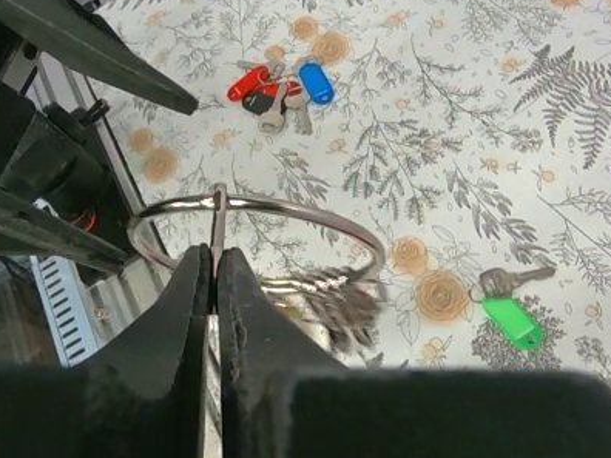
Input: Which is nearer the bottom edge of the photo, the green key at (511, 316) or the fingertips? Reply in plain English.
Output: The green key at (511, 316) is nearer the bottom of the photo than the fingertips.
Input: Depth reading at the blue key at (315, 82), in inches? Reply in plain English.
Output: Roughly 22.5in from the viewpoint.
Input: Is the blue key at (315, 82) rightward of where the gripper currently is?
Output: Yes
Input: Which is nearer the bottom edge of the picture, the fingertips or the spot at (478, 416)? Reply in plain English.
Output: The spot at (478, 416) is closer to the bottom edge than the fingertips.
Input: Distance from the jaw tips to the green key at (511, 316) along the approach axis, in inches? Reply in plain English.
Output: About 4.9in along the axis.
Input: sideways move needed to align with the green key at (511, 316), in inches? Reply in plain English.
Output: Estimate: 8.3in right.
